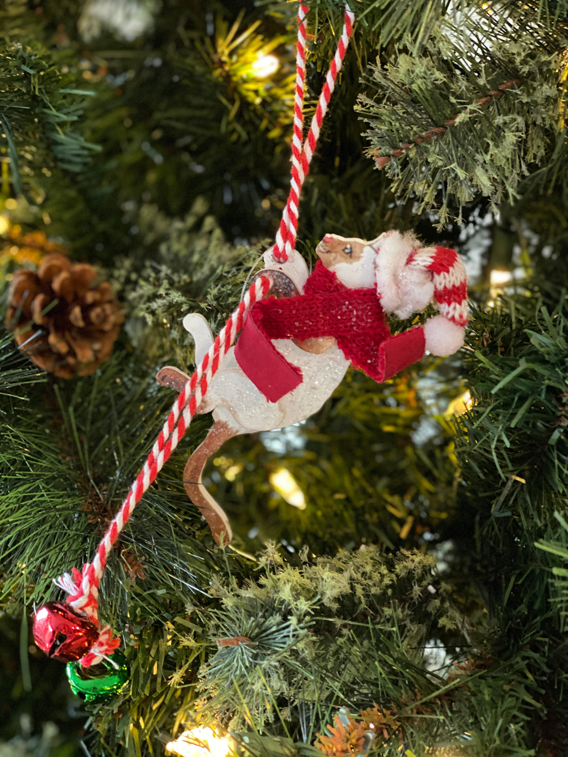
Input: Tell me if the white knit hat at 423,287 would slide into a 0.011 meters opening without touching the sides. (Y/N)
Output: N.
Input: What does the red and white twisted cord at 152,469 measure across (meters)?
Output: Somewhere near 0.004 meters.
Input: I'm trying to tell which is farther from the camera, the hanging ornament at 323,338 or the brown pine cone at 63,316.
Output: That would be the brown pine cone.
